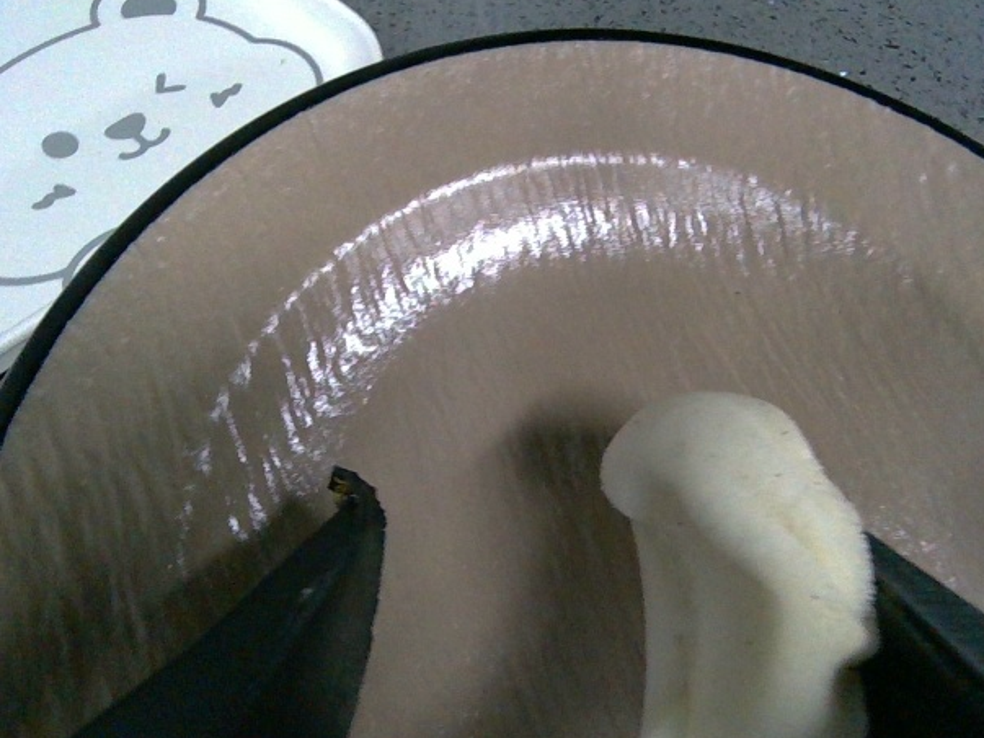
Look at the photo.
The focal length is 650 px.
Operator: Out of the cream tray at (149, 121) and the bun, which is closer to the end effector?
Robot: The bun.
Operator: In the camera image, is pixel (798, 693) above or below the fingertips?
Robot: Below.
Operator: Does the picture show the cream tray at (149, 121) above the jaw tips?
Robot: Yes.
